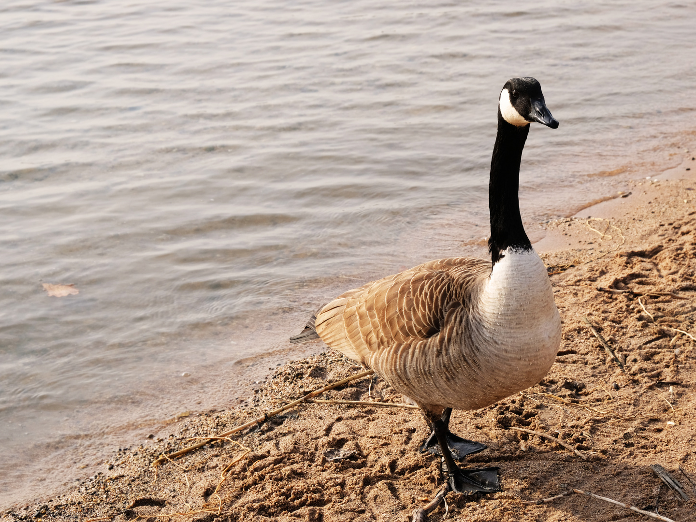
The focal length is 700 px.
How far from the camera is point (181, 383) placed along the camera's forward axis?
19.3 feet

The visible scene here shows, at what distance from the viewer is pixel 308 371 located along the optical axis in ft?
18.0

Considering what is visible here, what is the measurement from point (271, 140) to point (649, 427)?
741cm

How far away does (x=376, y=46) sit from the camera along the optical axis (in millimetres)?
14270

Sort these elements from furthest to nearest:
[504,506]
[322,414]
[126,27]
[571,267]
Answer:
[126,27] → [571,267] → [322,414] → [504,506]

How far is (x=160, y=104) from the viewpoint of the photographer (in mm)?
11642

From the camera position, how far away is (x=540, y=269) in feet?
12.4

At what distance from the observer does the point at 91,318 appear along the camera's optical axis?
6846 mm

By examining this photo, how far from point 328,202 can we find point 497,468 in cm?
527

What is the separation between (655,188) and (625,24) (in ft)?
29.4

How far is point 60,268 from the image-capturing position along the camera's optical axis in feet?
25.0

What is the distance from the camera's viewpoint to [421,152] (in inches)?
400

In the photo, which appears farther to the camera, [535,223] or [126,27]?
[126,27]

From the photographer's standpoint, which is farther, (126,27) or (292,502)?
(126,27)

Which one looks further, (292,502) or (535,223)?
(535,223)

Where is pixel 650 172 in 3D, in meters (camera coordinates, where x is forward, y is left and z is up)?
(8.97, -3.88, 1.13)

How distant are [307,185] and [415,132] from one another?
239 cm

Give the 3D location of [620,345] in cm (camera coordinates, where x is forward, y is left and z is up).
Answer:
(515, -201, -62)

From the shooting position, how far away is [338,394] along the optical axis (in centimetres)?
512

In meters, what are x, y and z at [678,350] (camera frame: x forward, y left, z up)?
(4.99, -2.36, -0.64)

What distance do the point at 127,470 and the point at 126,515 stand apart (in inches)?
21.6

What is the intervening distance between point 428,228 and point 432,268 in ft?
12.7

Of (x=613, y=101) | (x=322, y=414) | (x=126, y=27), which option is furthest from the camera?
(x=126, y=27)
